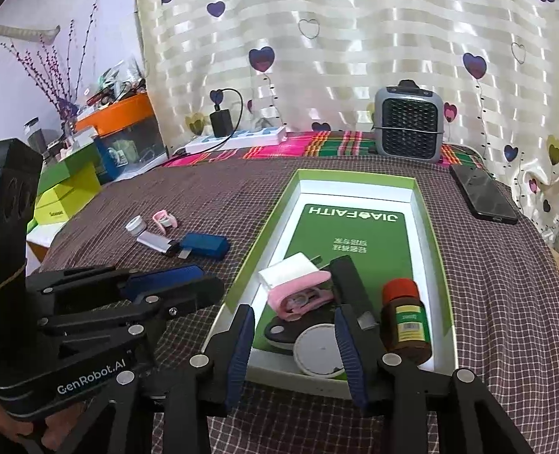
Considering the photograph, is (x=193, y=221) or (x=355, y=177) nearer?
(x=355, y=177)

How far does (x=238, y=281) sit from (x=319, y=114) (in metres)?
0.516

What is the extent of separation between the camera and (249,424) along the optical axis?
11.8 centimetres

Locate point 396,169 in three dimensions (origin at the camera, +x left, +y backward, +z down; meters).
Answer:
(-0.182, -0.362, -0.093)

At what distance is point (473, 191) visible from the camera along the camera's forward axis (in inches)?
10.95

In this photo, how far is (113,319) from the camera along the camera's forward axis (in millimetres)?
89

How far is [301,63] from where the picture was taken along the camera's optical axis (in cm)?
48.8

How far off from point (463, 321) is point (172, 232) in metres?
0.329

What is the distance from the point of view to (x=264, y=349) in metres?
0.162

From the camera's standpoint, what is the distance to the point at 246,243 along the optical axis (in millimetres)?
266

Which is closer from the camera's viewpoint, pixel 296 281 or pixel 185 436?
pixel 185 436

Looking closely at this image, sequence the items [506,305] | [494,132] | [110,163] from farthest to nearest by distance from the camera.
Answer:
1. [110,163]
2. [494,132]
3. [506,305]

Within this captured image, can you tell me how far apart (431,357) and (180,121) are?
788 millimetres

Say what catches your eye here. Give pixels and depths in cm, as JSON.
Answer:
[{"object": "brown bottle", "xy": [405, 322], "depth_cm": 12.7}, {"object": "green box", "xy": [430, 236], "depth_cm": 19.0}]

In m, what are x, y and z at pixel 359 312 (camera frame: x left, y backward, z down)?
(-0.049, -0.145, 0.053)

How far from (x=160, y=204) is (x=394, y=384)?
0.405 meters

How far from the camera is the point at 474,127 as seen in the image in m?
0.422

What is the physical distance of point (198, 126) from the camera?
69.3 cm
